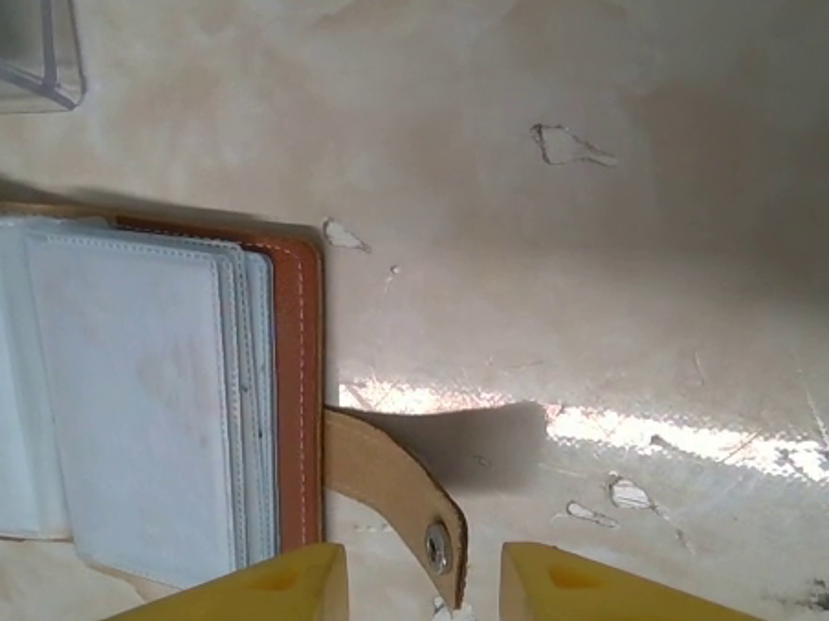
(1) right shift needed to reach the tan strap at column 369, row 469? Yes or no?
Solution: No.
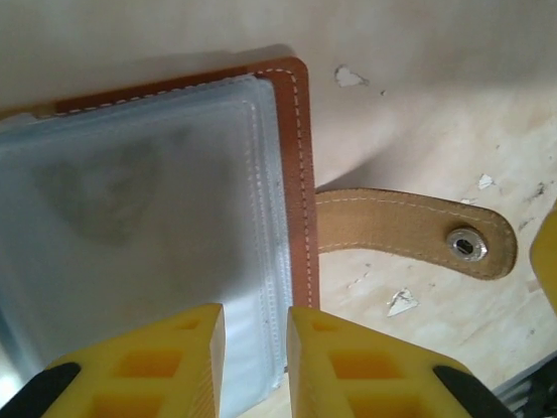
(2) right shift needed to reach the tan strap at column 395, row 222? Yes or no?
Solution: Yes.
